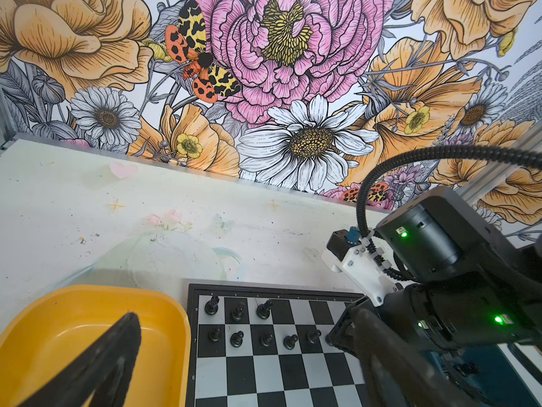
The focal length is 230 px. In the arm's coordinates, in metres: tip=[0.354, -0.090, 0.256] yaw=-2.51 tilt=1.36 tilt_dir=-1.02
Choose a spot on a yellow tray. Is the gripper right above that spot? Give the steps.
Yellow tray: pixel (73, 317)
Where the gripper would land: below the picture
Gap right in the picture ~ -0.134 m
Gap up in the picture ~ 0.079 m
Picture right, in the arm's axes = (cos(yaw), sin(yaw)) = (cos(-2.51), sin(-2.51)) = (-0.807, -0.590)
Picture up, in the arm's axes = (-sin(yaw), cos(yaw)) = (0.590, -0.807)
Move = gap right * picture right + gap up * picture up = -0.134 * (-0.807, -0.590) + 0.079 * (0.590, -0.807) = (0.155, 0.015) m
Target = tip + move = (0.354, -0.090) + (0.155, 0.015) = (0.509, -0.075) m
Distance to move = sqrt(0.155**2 + 0.015**2) = 0.156 m
Lined up (within 0.02 m)? 0.156 >= 0.02, so no
